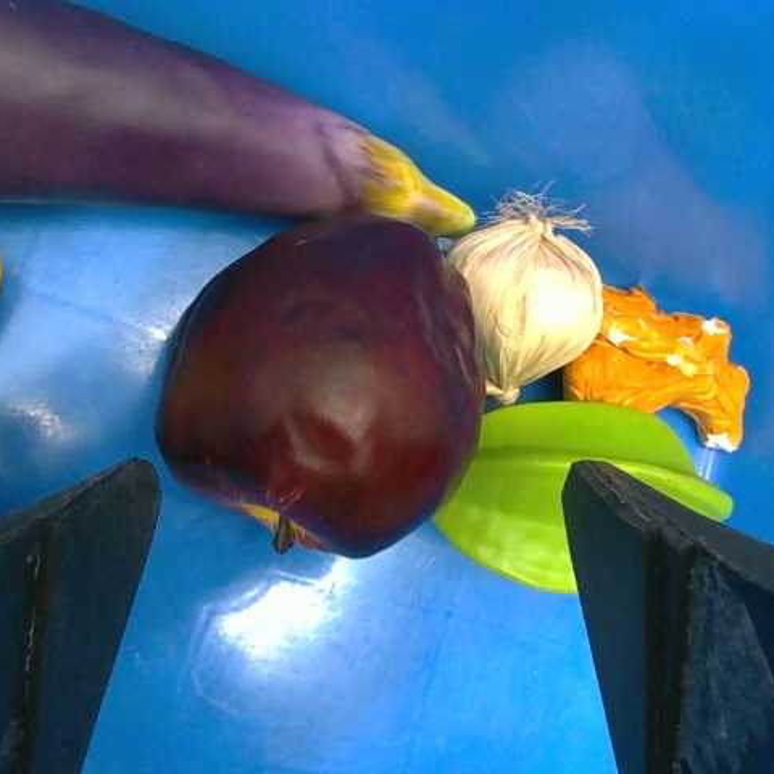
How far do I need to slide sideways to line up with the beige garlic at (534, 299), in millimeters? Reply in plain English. With respect to the gripper tips, the lateral displacement of the beige garlic at (534, 299) is 46 millimeters to the right.
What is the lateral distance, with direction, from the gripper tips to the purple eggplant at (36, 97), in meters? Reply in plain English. Taken left-right from the claw, the purple eggplant at (36, 97) is located 0.07 meters to the left.
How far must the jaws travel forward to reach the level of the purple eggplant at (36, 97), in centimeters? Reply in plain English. Looking down the gripper's axis, the fingertips are behind the purple eggplant at (36, 97) by 6 centimeters.
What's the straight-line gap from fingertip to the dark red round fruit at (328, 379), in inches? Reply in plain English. Distance from the claw tips to the dark red round fruit at (328, 379) is estimated at 1 inch.
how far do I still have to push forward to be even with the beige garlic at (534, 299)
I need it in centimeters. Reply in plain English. The forward distance from the fingertips along the approach axis to the beige garlic at (534, 299) is 6 centimeters.
